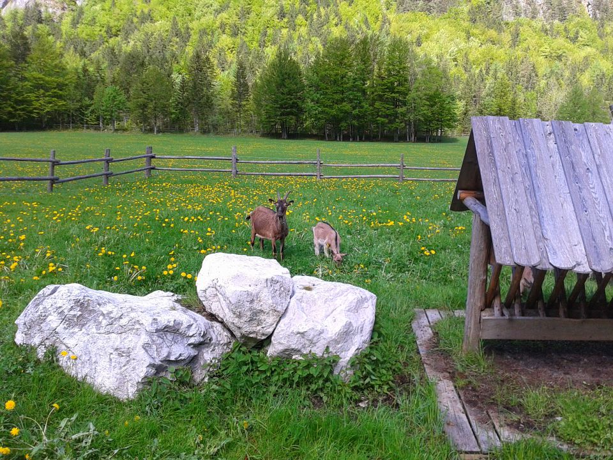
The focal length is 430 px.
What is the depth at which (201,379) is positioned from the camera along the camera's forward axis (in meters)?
3.77

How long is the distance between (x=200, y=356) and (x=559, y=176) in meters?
3.39

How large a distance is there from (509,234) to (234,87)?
7506cm

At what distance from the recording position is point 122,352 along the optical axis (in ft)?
11.6

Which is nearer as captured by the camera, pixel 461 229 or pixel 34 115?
pixel 461 229

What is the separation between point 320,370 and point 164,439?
4.47ft

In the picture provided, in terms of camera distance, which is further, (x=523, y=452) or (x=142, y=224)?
(x=142, y=224)

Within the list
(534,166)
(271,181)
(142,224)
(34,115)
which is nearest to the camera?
(534,166)

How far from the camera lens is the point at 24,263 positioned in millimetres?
6258

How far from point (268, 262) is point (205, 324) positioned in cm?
114

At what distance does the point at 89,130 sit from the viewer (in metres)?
68.1

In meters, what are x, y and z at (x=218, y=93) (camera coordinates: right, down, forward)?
(-15.57, -24.18, 76.88)

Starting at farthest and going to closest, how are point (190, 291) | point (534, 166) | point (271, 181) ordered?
1. point (271, 181)
2. point (190, 291)
3. point (534, 166)

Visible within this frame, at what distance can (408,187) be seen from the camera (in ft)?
55.5

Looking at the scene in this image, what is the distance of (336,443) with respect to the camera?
3.01m

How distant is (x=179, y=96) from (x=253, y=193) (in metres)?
64.5

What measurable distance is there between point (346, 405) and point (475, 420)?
0.99 m

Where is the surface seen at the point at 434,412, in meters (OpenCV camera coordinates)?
(0.98, 1.40, 3.32)

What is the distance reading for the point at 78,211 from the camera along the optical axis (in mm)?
9930

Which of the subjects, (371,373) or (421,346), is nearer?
(371,373)

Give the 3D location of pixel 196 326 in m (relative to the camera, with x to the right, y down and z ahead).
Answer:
(-0.99, 0.86, 3.89)

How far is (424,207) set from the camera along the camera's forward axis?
11.8 meters

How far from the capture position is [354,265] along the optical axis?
22.4 ft
